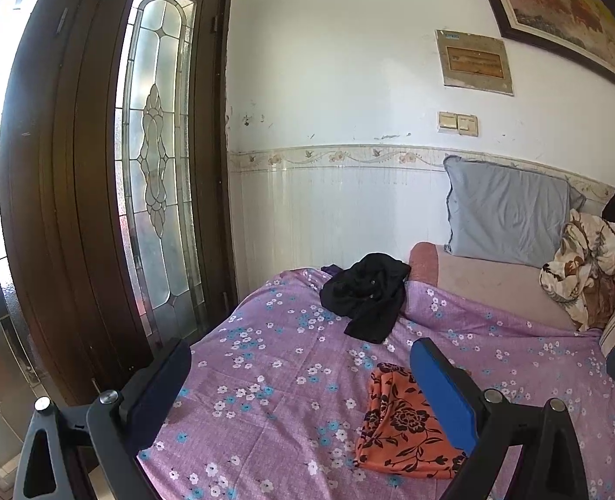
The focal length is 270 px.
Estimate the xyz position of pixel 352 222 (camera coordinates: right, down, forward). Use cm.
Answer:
(19.4, -11.9, 114.7)

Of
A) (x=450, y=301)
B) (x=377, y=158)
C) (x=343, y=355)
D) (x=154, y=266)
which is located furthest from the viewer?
(x=377, y=158)

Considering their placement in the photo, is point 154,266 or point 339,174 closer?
point 154,266

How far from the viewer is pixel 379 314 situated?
2.555ft

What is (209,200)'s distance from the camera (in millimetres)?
1137

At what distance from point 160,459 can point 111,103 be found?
3.181 ft

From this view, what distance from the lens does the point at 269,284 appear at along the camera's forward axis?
1.02 m

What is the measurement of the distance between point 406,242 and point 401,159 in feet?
1.13

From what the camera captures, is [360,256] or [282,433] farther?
[360,256]

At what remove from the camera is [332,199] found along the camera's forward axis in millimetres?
1156

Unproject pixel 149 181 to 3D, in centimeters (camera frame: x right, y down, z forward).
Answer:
(-56.9, -25.6, 83.1)

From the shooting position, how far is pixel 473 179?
82.1 cm

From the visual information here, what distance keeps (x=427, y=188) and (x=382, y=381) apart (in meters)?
0.78

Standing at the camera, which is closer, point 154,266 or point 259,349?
point 259,349

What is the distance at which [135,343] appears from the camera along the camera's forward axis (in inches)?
30.89

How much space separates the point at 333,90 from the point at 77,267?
46.19 inches

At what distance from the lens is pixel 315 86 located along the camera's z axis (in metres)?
1.04

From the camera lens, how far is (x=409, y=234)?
3.477 feet

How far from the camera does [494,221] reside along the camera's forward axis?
79.9 centimetres

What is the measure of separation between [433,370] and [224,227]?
4.120 ft

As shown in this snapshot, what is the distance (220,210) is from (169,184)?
33.1cm

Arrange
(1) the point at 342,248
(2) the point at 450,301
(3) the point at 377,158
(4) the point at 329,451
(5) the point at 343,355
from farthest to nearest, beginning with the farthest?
(1) the point at 342,248
(3) the point at 377,158
(2) the point at 450,301
(5) the point at 343,355
(4) the point at 329,451

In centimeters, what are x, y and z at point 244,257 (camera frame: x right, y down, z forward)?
(-33.7, 4.1, 140.7)
